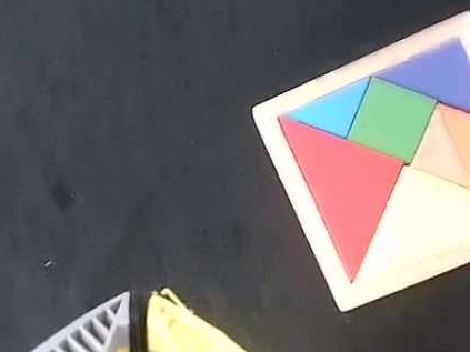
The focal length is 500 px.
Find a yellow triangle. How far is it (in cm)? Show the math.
Pixel: (431, 217)
Edges: (411, 168), (442, 252)
Size in the image = sqrt((442 - 411)**2 + (252 - 168)**2) = 90 px
Physical size ~ 4.7 cm
Depth = focal length * physical size / size in the image = 500 * 4.7 / 90 = 26.1 cm
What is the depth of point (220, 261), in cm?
28.0
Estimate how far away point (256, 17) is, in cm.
27.8
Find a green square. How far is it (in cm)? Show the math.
Pixel: (391, 120)
Edges: (360, 106), (423, 132)
Size in the image = sqrt((423 - 360)**2 + (132 - 106)**2) = 68 px
Physical size ~ 3.5 cm
Depth = focal length * physical size / size in the image = 500 * 3.5 / 68 = 25.7 cm
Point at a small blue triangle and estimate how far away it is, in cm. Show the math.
Pixel: (330, 113)
Edges: (326, 94), (345, 137)
Size in the image = sqrt((345 - 326)**2 + (137 - 94)**2) = 47 px
Physical size ~ 2.5 cm
Depth = focal length * physical size / size in the image = 500 * 2.5 / 47 = 26.6 cm
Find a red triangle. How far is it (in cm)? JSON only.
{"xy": [349, 178], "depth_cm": 27.0}
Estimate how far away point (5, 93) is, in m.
0.293
